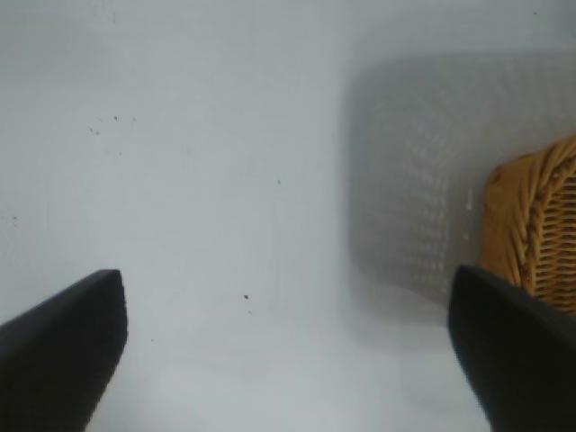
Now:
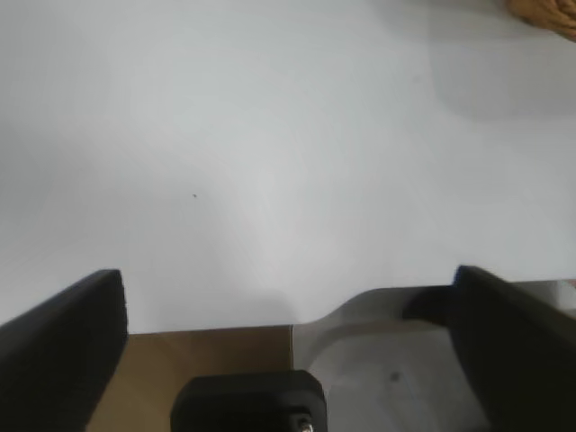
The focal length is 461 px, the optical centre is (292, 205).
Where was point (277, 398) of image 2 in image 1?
out of view
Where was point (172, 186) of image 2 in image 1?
out of view
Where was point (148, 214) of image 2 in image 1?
out of view
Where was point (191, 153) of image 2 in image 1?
out of view
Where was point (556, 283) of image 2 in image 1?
out of view
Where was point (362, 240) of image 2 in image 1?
out of view
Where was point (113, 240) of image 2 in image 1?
out of view
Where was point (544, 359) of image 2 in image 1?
on the gripper
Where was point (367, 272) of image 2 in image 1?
out of view
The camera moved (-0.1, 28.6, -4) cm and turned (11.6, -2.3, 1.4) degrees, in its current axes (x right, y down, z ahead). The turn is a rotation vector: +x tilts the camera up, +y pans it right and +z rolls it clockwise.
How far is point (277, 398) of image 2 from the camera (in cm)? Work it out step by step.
In image 1: out of view, so can't triangulate
Depth ≈ 28.9 cm
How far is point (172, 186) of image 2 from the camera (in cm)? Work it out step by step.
In image 1: out of view, so can't triangulate
Depth ≈ 33.4 cm
